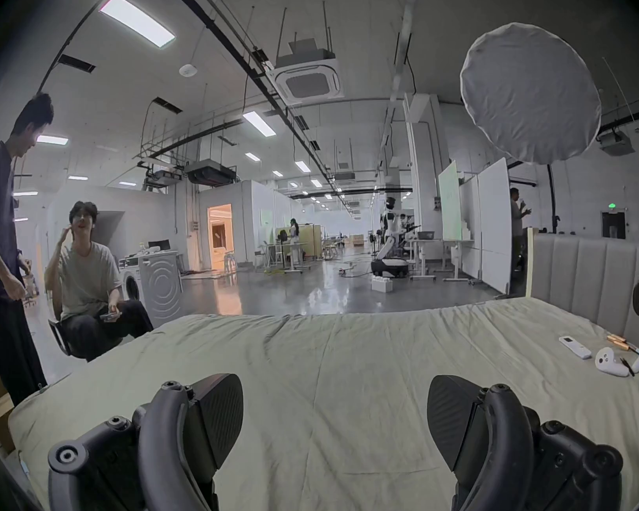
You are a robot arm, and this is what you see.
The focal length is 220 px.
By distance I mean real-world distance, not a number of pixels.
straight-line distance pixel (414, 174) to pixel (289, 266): 4.27 m.
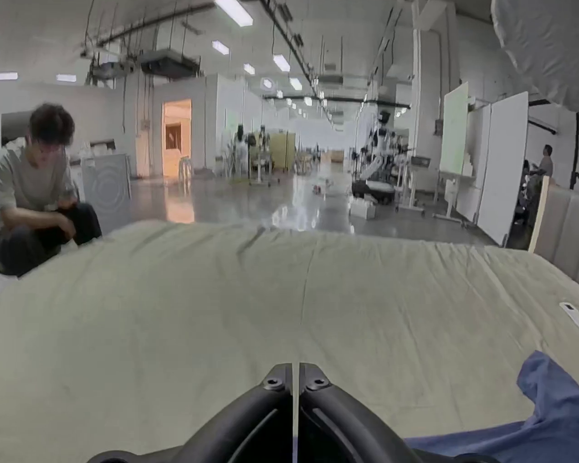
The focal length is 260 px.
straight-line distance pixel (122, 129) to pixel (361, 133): 6.47 m.
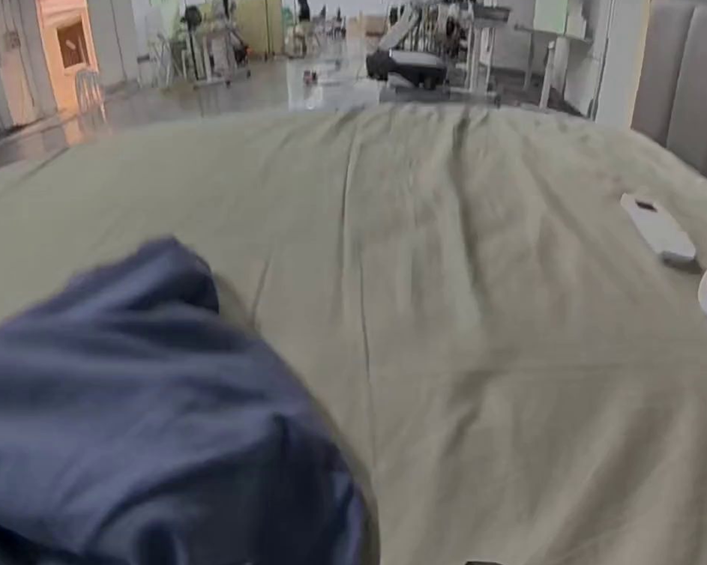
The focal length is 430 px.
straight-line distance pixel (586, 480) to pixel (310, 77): 4.92 m.
